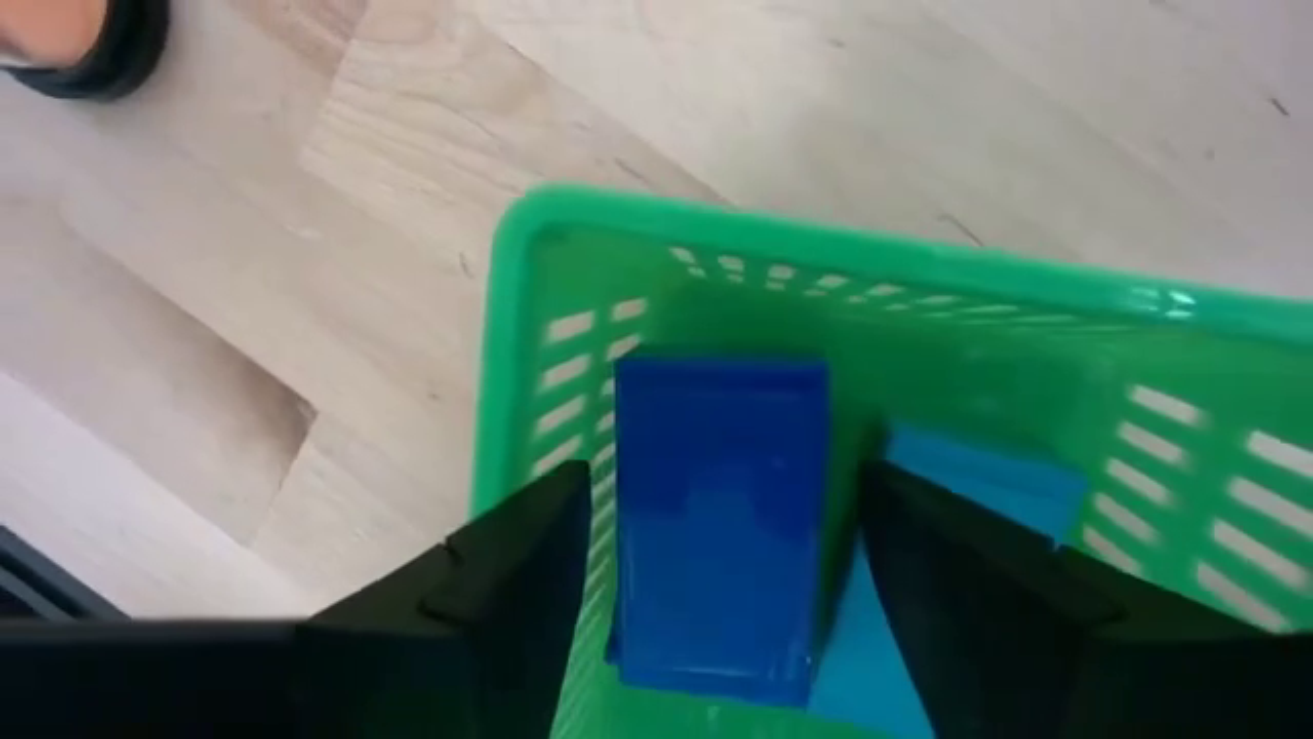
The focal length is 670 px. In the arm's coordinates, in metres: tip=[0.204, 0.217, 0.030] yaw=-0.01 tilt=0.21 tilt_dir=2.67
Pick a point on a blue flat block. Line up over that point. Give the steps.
Blue flat block: pixel (717, 512)
Where the gripper would land: (722, 484)
Offset right in the image ≈ -0.001 m
Offset up in the image ≈ -0.004 m
Image right, in the arm's axes = (cos(yaw), sin(yaw)) = (cos(-0.01), sin(-0.01)) = (1.000, -0.010)
Image up, in the arm's axes = (-sin(yaw), cos(yaw)) = (0.010, 1.000)
Move = offset right × image right + offset up × image up = -0.001 × (1.000, -0.010) + (-0.004) × (0.010, 1.000) = (-0.001, -0.004) m
New position = tip + move = (0.204, 0.217) + (-0.001, -0.004) = (0.203, 0.213) m
Distance to move = √((-0.001)² + (-0.004)²) = 0.004 m
Lined up before moving (within 0.02 m)? 0.004 < 0.02, so yes
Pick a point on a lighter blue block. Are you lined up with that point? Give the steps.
Lighter blue block: pixel (993, 489)
Where the gripper would land: (722, 484)
Offset right in the image ≈ 0.047 m
Offset up in the image ≈ -0.005 m
Image right, in the arm's axes = (cos(yaw), sin(yaw)) = (cos(-0.01), sin(-0.01)) = (1.000, -0.010)
Image up, in the arm's axes = (-sin(yaw), cos(yaw)) = (0.010, 1.000)
Move = offset right × image right + offset up × image up = 0.047 × (1.000, -0.010) + (-0.005) × (0.010, 1.000) = (0.047, -0.005) m
New position = tip + move = (0.204, 0.217) + (0.047, -0.005) = (0.251, 0.212) m
Distance to move = √(0.047² + (-0.005)²) = 0.047 m
Lined up (within 0.02 m)? 0.047 ≥ 0.02, so no
